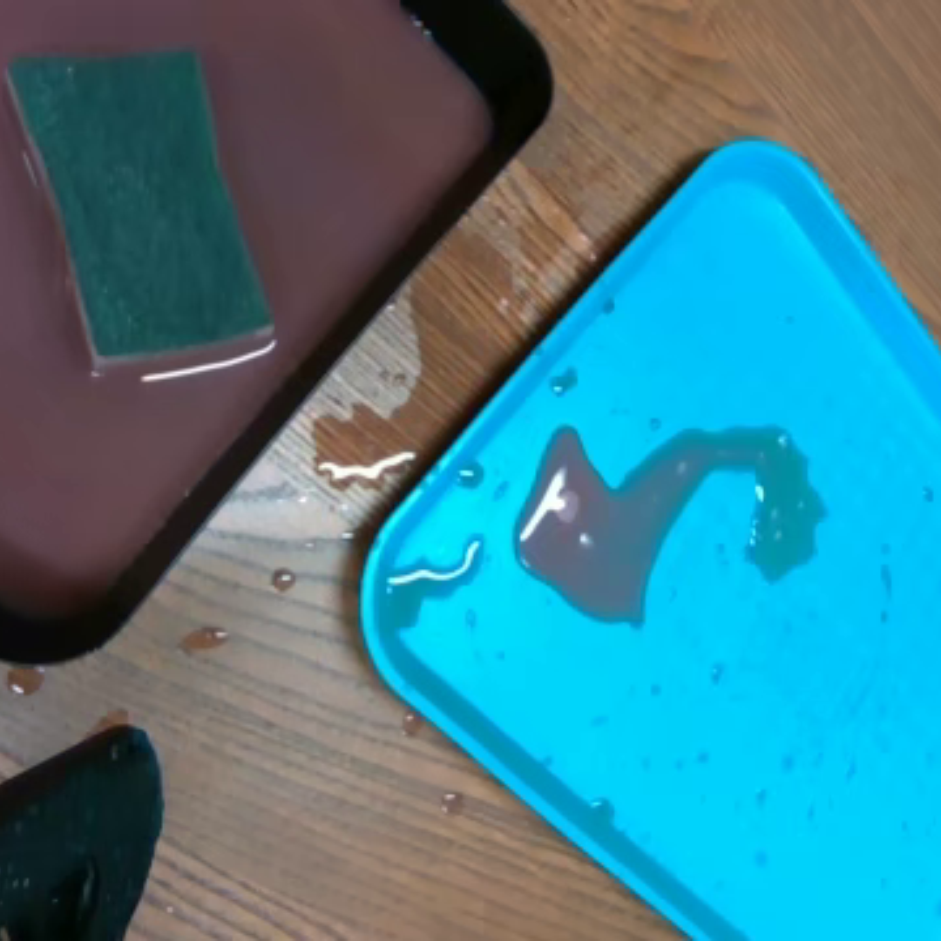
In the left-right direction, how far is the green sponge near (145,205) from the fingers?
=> The side-to-side move that centers the gripper on the green sponge near (145,205) is 129mm to the left.
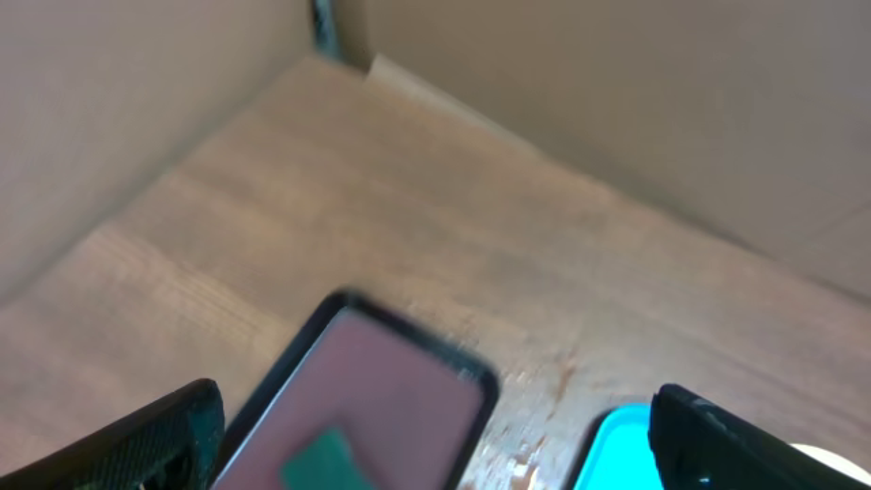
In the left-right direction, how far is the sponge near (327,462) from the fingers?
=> The side-to-side move that centers the gripper on the sponge near (327,462) is 95mm to the left.
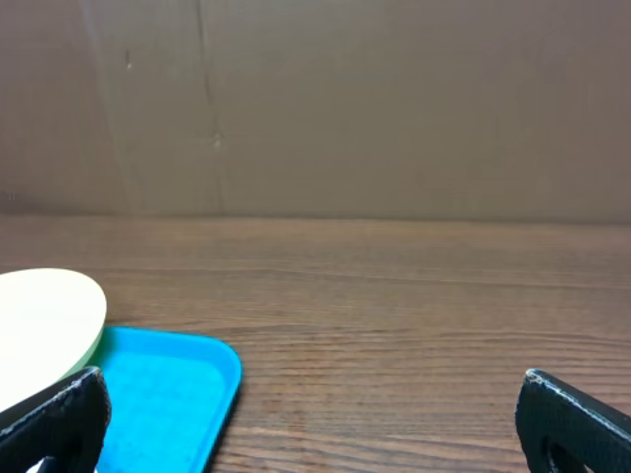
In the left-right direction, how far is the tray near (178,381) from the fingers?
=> The side-to-side move that centers the gripper on the tray near (178,381) is 107mm to the left.
